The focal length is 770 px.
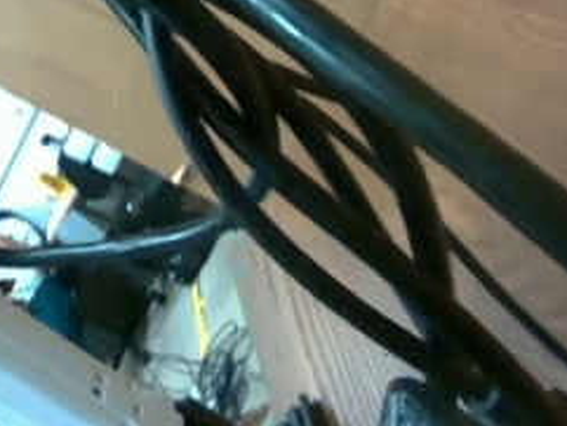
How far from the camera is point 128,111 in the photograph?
103.8 centimetres

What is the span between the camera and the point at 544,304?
52.9 cm

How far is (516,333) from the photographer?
0.540m

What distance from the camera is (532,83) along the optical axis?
0.637 metres

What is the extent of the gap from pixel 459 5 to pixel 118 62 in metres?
0.449

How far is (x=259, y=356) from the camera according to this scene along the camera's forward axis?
85.6 cm

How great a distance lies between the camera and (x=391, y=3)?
0.948 metres

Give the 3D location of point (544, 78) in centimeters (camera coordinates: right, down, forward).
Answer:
(19.3, -10.4, 62.7)

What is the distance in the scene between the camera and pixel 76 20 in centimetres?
98.2

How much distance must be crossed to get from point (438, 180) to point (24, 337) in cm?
39.6

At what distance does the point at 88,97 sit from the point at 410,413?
989mm

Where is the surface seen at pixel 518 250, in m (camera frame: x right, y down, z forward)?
(0.155, 0.023, 0.570)

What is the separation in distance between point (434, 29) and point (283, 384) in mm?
391

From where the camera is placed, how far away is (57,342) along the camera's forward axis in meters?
0.452

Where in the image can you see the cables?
[314,45]
